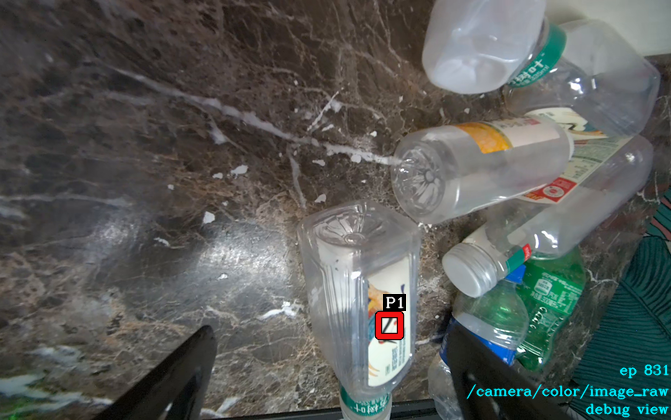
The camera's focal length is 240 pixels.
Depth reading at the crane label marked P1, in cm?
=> 12.6 cm
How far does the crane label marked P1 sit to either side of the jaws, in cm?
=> 3.2 cm to the right
